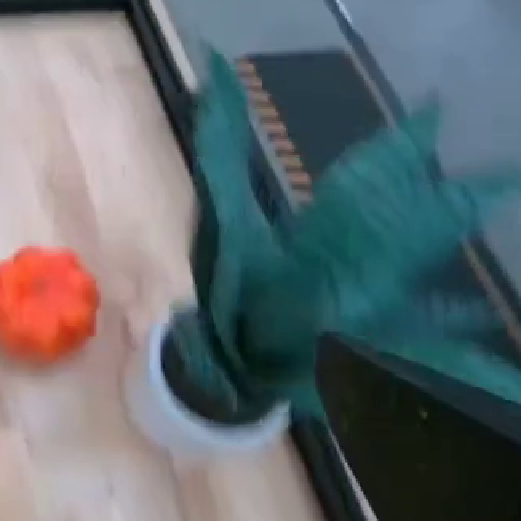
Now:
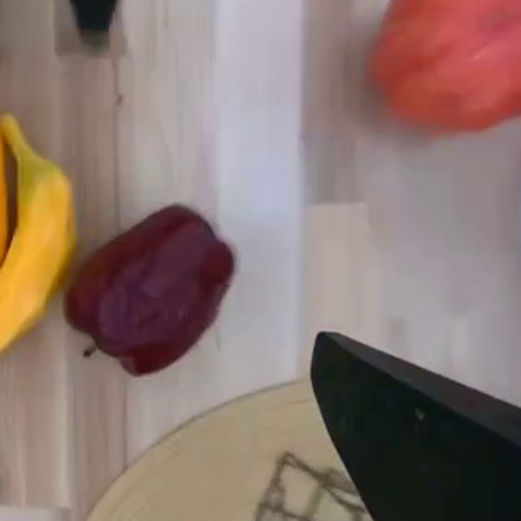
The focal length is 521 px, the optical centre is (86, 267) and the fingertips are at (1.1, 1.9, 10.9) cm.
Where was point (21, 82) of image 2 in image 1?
out of view
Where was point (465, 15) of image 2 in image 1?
[11, 287]
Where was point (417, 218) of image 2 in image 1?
[59, 429]
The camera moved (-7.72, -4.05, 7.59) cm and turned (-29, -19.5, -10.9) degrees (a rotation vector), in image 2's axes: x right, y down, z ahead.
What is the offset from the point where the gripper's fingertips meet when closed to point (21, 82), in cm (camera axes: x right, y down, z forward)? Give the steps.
Same point in image 1: out of view, so can't triangulate
Estimated depth ~ 29.1 cm
Right of the camera = (x - centre x) * depth / focal length = (21 - 86) * 29.1 / 521 = -3.6 cm
Down from the camera = (y - centre y) * depth / focal length = (82 - 267) * 29.1 / 521 = -10.3 cm
Offset = (right, down, depth) - fingertips = (-3.6, -10.3, 29.1) - (1.1, 1.9, 10.9) = (-4.7, -12.2, 18.2) cm
Would closing now pinch that exact spot? no
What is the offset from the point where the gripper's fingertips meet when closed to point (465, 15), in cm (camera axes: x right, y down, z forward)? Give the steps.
Same point in image 1: (11, 287)
Lens distortion: small
With the camera's turn undone = (11, 287) rotated by (29, 19.5, 10.9) degrees = (221, 3)
Disparity in x = 221 - 465 = -244 px
Pixels from centre = 221 - 86 = 135 px
Depth = (focal length * move right - pixels from centre * move ahead) / disparity = (521 * (-7.72) - 135 * 7.59) / (-244) = (-4022.12 - 1024.65) / (-244) = -5046.77 / (-244) = 20.7 cm
Right of the camera ~ 15.3 cm
Down from the camera ~ -10.2 cm
Offset = (right, down, depth) - fingertips = (15.3, -10.2, 20.7) - (1.1, 1.9, 10.9) = (14.2, -12.1, 9.8) cm
Would closing now pinch that exact spot? no
